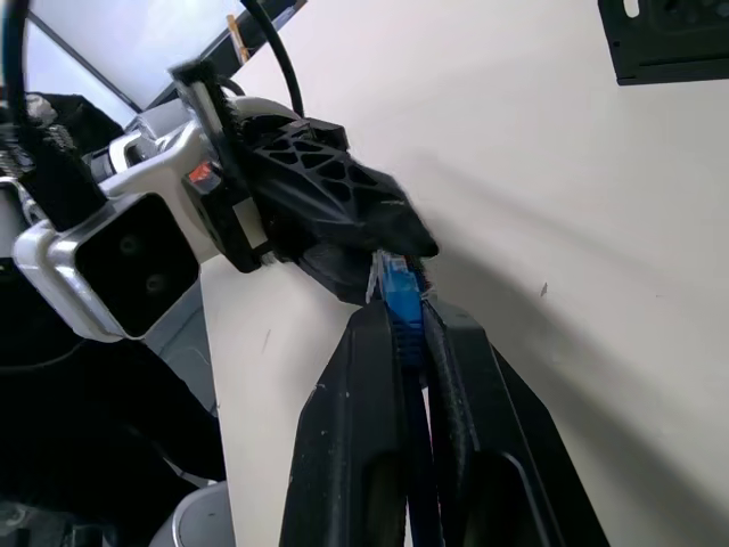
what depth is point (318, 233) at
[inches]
That's 5 inches.
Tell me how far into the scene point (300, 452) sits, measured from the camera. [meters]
I'd say 0.06 meters.
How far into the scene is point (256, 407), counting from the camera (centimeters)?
23 centimeters or so.
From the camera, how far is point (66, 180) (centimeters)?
The camera is 14 centimeters from point (66, 180).
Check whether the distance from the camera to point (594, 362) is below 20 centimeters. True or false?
true
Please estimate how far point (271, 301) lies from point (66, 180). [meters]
I get 0.15 meters.
